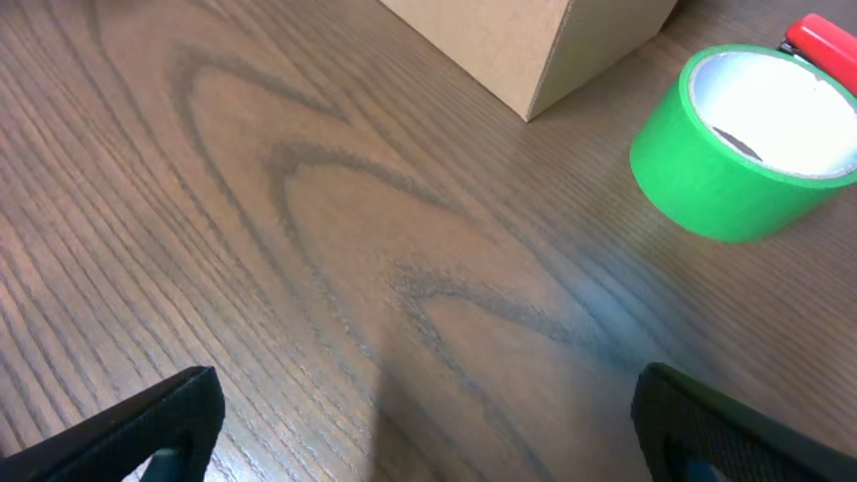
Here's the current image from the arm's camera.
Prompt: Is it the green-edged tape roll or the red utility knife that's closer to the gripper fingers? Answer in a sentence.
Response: Weighing the green-edged tape roll against the red utility knife, the one closer to the hand is the green-edged tape roll.

